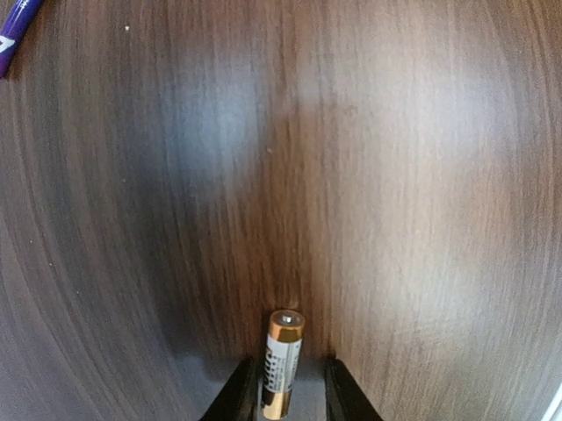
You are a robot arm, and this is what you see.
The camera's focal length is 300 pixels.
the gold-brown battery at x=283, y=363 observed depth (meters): 0.083
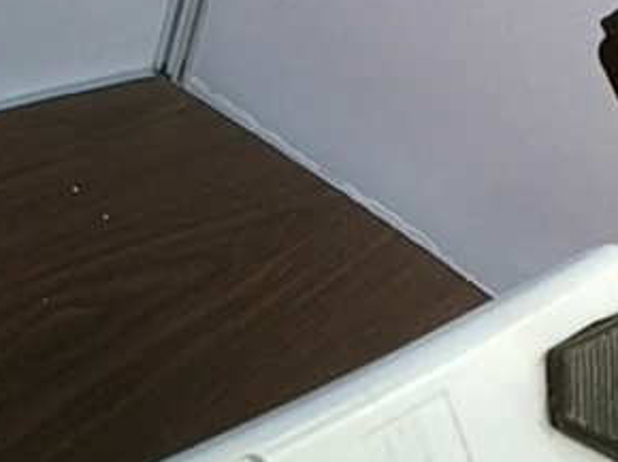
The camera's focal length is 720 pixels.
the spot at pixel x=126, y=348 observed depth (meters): 0.403
